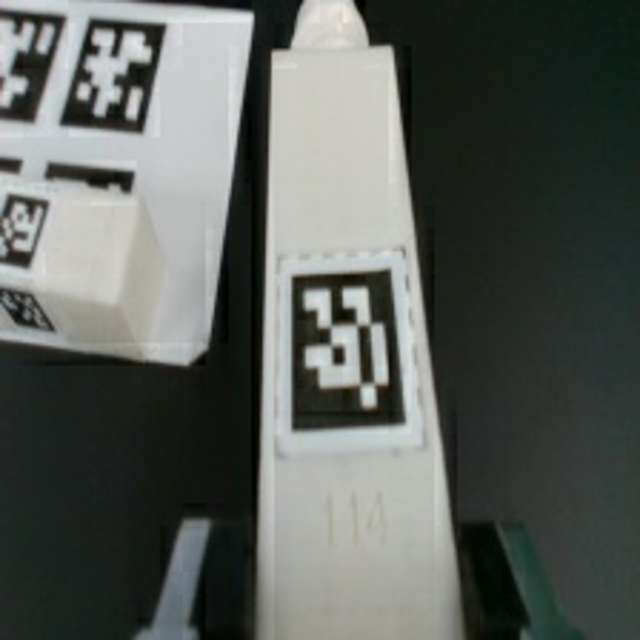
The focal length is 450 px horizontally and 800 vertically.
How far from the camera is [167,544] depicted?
181 mm

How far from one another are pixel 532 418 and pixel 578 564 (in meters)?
0.036

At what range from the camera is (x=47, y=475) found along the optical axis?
19.0 cm

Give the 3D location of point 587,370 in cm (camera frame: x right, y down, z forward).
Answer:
(11.5, 1.4, 19.9)

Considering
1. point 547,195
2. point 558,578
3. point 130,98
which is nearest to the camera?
point 558,578

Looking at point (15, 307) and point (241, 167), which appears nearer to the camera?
point (15, 307)

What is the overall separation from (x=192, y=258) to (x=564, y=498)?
6.86 inches

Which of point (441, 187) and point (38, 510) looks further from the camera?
point (441, 187)

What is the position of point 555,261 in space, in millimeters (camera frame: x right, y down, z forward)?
(110, -14, 215)

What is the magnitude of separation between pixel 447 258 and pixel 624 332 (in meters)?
0.080

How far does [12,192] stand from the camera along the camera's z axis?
192 mm

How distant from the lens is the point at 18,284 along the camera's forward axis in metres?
0.182

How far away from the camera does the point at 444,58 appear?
0.828ft

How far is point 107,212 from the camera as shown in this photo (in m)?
0.187

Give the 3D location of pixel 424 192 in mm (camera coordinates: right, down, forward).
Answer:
(50, -35, 227)

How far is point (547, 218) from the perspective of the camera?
221 millimetres

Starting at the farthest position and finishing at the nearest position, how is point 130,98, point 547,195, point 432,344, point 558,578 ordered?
point 130,98, point 547,195, point 432,344, point 558,578

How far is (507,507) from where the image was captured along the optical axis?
183mm

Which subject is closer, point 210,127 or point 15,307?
point 15,307

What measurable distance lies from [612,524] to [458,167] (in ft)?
0.371

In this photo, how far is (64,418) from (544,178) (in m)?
0.235

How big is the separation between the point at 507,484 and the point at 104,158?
215mm

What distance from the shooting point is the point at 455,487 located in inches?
7.32
